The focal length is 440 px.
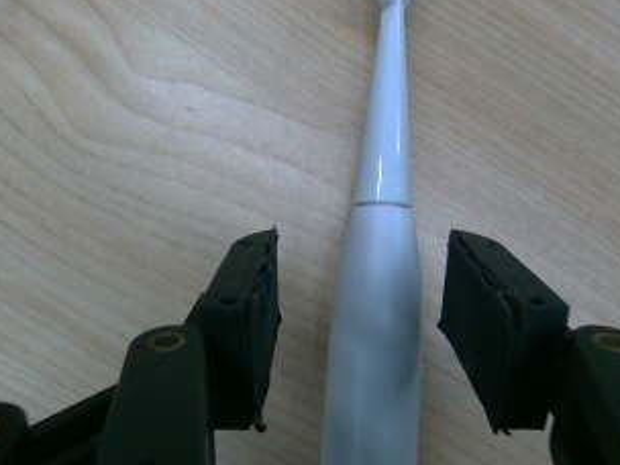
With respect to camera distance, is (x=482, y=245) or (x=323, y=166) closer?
(x=482, y=245)

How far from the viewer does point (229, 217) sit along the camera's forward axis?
0.436ft

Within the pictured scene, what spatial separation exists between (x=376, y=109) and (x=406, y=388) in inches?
3.02

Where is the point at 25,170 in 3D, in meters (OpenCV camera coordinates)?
(-0.085, -0.019, 0.135)

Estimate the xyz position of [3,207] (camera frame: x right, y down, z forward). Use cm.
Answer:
(-9.1, -0.8, 13.4)

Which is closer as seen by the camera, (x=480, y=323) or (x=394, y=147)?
(x=480, y=323)

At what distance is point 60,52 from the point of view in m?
0.138

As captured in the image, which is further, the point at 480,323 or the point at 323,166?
the point at 323,166

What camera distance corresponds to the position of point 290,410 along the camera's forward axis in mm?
128

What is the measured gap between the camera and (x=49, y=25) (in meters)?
0.138

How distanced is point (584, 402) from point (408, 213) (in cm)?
6.5

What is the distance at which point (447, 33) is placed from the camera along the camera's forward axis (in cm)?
13.6

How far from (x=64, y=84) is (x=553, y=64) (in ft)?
0.494

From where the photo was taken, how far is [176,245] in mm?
132

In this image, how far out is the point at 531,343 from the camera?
6.8cm

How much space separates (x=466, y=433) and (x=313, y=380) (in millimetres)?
47

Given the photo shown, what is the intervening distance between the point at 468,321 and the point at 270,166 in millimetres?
74

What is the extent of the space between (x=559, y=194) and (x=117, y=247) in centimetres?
13.4

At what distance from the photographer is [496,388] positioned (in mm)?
75

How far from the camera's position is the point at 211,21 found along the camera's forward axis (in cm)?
13.8

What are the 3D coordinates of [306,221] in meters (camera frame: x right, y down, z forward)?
(-0.001, -0.003, 0.132)
